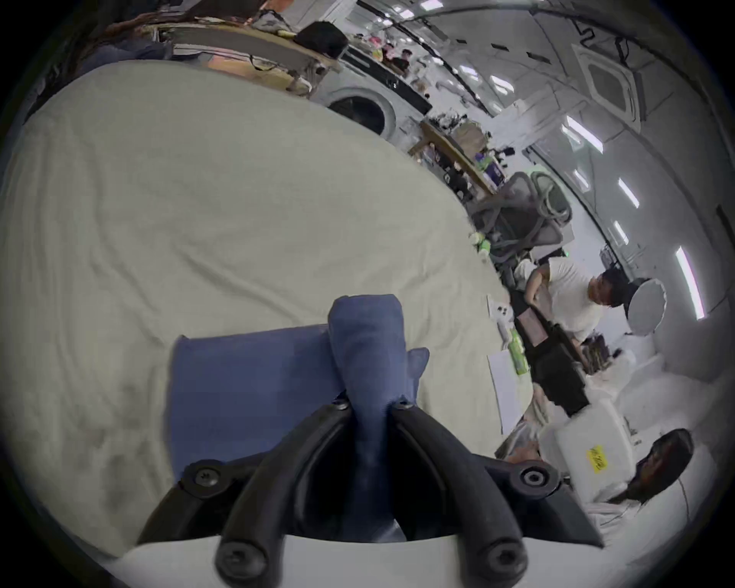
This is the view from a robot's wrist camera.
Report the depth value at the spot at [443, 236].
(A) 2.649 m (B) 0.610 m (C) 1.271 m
B
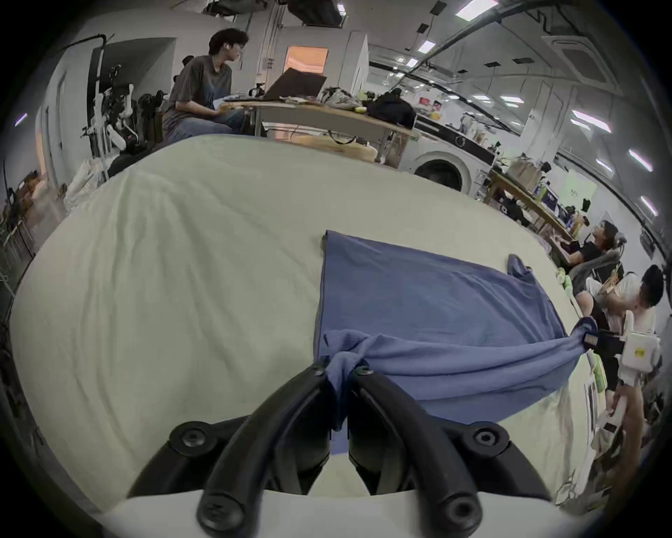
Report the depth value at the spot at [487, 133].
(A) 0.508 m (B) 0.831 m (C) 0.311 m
B
